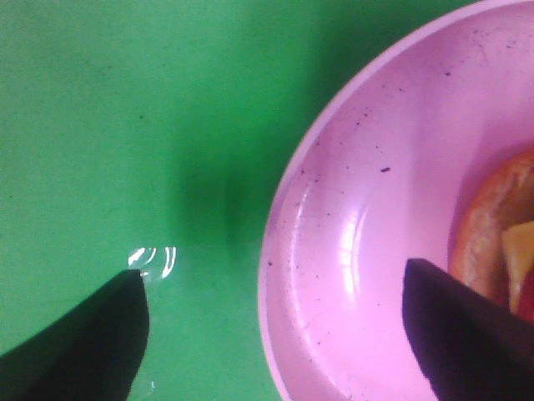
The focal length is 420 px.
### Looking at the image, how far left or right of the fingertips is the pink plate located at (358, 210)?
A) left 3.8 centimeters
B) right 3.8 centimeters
B) right 3.8 centimeters

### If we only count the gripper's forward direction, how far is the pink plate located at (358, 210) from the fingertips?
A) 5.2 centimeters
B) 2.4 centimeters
A) 5.2 centimeters

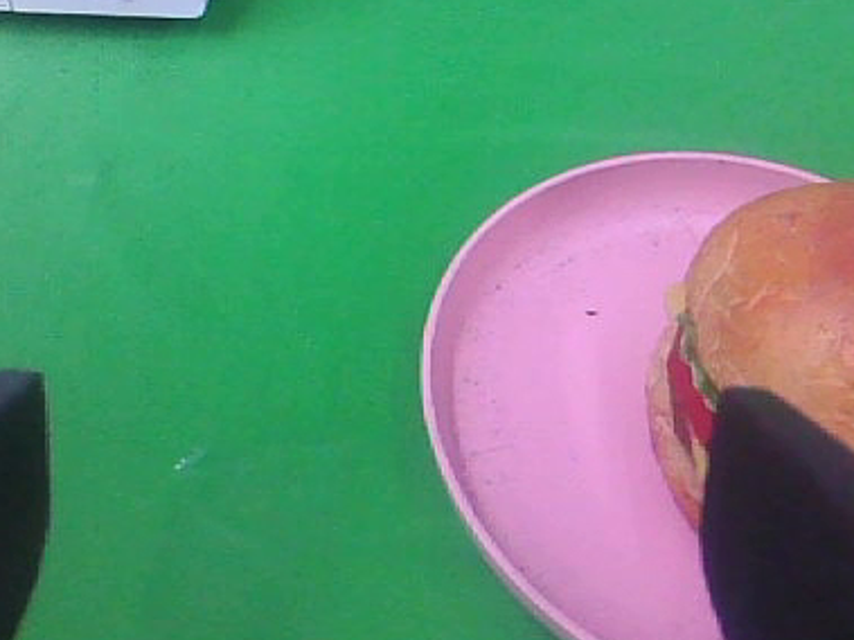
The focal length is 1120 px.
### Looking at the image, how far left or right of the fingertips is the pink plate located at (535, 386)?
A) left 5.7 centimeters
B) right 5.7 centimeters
B) right 5.7 centimeters

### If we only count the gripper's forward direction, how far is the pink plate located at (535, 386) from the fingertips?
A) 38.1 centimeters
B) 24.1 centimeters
B) 24.1 centimeters

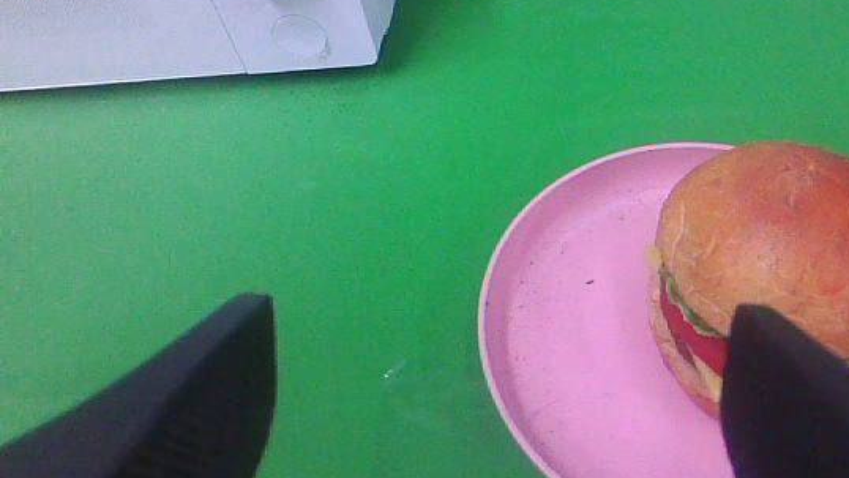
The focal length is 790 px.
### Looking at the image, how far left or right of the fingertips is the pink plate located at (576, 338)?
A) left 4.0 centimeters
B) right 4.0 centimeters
B) right 4.0 centimeters

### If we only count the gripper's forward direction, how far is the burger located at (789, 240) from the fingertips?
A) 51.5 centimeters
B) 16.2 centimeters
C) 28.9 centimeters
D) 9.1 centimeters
B) 16.2 centimeters

